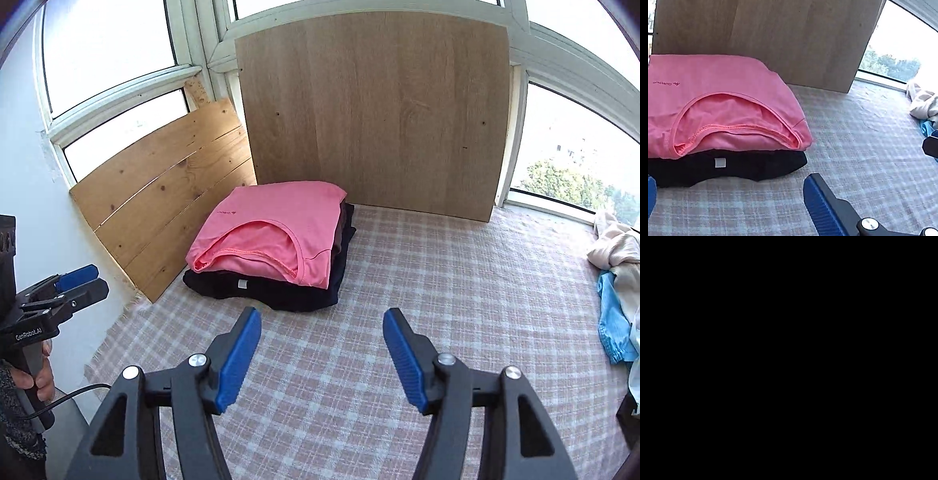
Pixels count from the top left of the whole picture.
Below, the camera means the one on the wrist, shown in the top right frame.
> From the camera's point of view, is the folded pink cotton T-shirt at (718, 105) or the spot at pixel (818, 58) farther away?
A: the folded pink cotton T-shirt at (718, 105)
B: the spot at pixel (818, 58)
B: the spot at pixel (818, 58)
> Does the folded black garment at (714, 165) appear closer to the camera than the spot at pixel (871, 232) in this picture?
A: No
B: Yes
A: No
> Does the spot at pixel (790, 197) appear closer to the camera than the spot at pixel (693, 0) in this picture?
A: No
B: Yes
B: Yes
